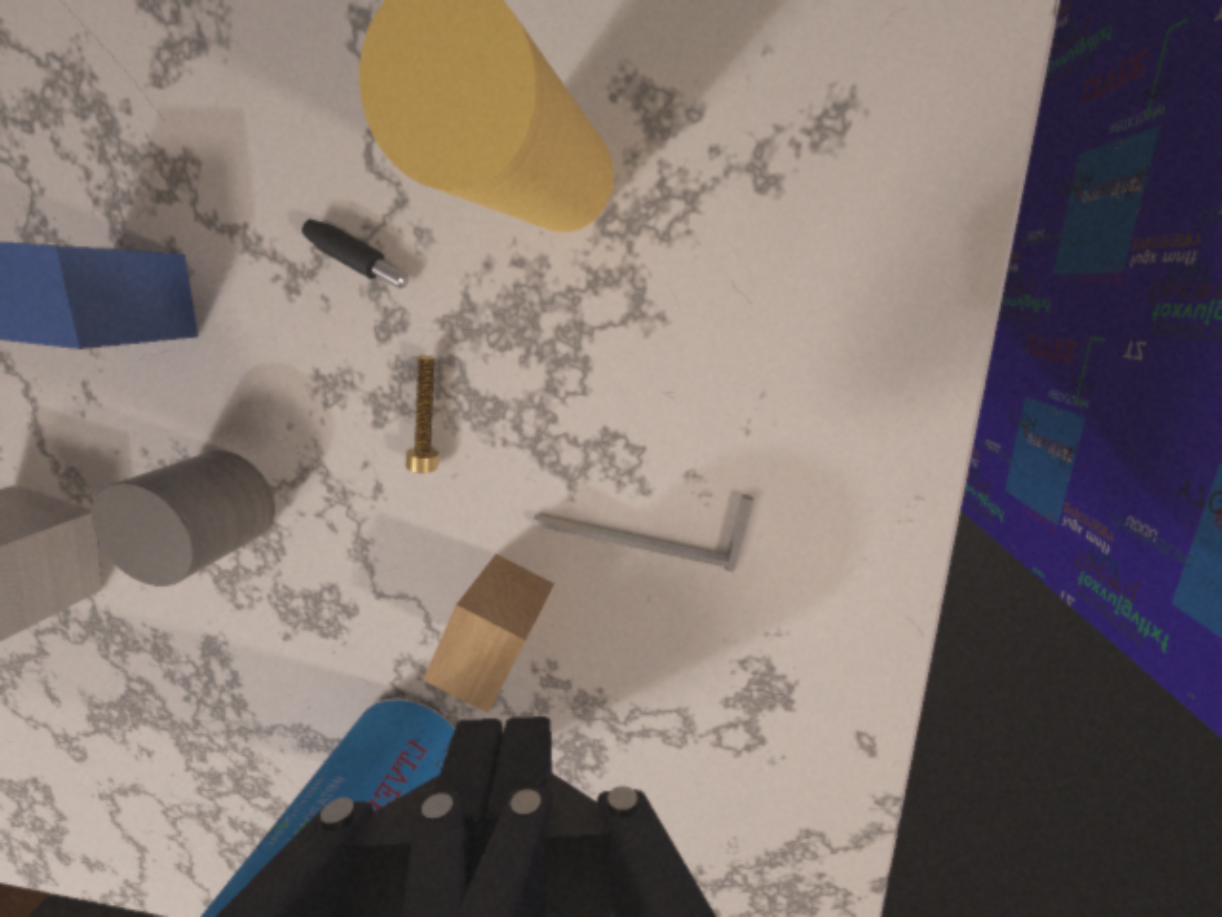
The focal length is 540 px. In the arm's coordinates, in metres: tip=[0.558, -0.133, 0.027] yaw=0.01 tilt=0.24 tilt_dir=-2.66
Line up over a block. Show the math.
Block: at (487, 633)
Going straight down, the gripper lands at: (597, 546)
Error right in the picture ≈ -0.029 m
Error up in the picture ≈ -0.016 m
Picture right, in the arm's axes = (cos(yaw), sin(yaw)) = (cos(0.01), sin(0.01)) = (1.000, 0.010)
Picture up, in the arm's axes = (-sin(yaw), cos(yaw)) = (-0.010, 1.000)
Move = error right × picture right + error up × picture up = -0.029 × (1.000, 0.010) + (-0.016) × (-0.010, 1.000) = (-0.029, -0.016) m
Goal = tip + move = (0.558, -0.133) + (-0.029, -0.016) = (0.529, -0.149) m
Length of the move = √((-0.029)² + (-0.016)²) = 0.033 m
Lined up already (within 0.02 m)? 0.033 ≥ 0.02, so no
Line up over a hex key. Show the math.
Hex key: at (663, 547)
Going straight down, the gripper lands at: (597, 546)
Error right in the picture ≈ 0.025 m
Error up in the picture ≈ 0.004 m
Picture right, in the arm's axes = (cos(yaw), sin(yaw)) = (cos(0.01), sin(0.01)) = (1.000, 0.010)
Picture up, in the arm's axes = (-sin(yaw), cos(yaw)) = (-0.010, 1.000)
Move = error right × picture right + error up × picture up = 0.025 × (1.000, 0.010) + 0.004 × (-0.010, 1.000) = (0.025, 0.004) m
Goal = tip + move = (0.558, -0.133) + (0.025, 0.004) = (0.583, -0.129) m
Length of the move = √(0.025² + 0.004²) = 0.025 m
Lined up already (within 0.02 m)? 0.025 ≥ 0.02, so no
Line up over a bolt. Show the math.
Bolt: at (422, 449)
Going straight down, the gripper lands at: (597, 546)
Error right in the picture ≈ -0.061 m
Error up in the picture ≈ 0.037 m
Picture right, in the arm's axes = (cos(yaw), sin(yaw)) = (cos(0.01), sin(0.01)) = (1.000, 0.010)
Picture up, in the arm's axes = (-sin(yaw), cos(yaw)) = (-0.010, 1.000)
Move = error right × picture right + error up × picture up = -0.061 × (1.000, 0.010) + 0.037 × (-0.010, 1.000) = (-0.061, 0.036) m
Goal = tip + move = (0.558, -0.133) + (-0.061, 0.036) = (0.497, -0.097) m
Length of the move = √((-0.061)² + 0.036²) = 0.071 m
Lined up already (within 0.02 m)? 0.071 ≥ 0.02, so no
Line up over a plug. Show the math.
Plug: at (352, 253)
Going straight down, the gripper lands at: (597, 546)
Error right in the picture ≈ -0.076 m
Error up in the picture ≈ 0.102 m
Picture right, in the arm's axes = (cos(yaw), sin(yaw)) = (cos(0.01), sin(0.01)) = (1.000, 0.010)
Picture up, in the arm's axes = (-sin(yaw), cos(yaw)) = (-0.010, 1.000)
Move = error right × picture right + error up × picture up = -0.076 × (1.000, 0.010) + 0.102 × (-0.010, 1.000) = (-0.077, 0.101) m
Goal = tip + move = (0.558, -0.133) + (-0.077, 0.101) = (0.481, -0.032) m
Length of the move = √((-0.077)² + 0.101²) = 0.127 m
Lined up already (within 0.02 m)? 0.127 ≥ 0.02, so no
